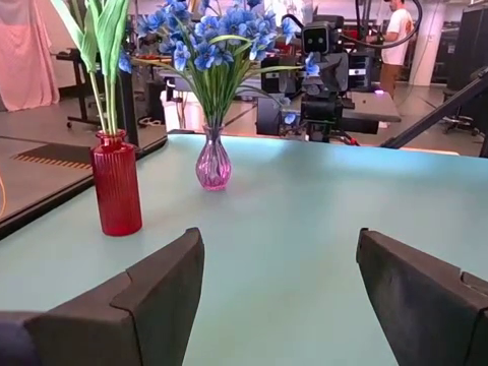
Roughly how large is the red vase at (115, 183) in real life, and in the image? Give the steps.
Real size ≈ 13.1 cm
Edges: (111, 135), (121, 235)
Size in pixels = √((121 − 111)² + (235 − 135)²) = 100 px
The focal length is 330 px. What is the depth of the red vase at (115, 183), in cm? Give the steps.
Depth = focal length × real size / size in pixels = 330 × 13.1 / 100 = 43.2 cm
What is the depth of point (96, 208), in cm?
49.2
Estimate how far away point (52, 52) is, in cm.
473.8
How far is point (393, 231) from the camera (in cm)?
46.2
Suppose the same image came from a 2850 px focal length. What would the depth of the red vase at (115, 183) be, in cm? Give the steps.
Depth = focal length × real size / size in pixels = 2850 × 13.1 / 100 = 373.4 cm
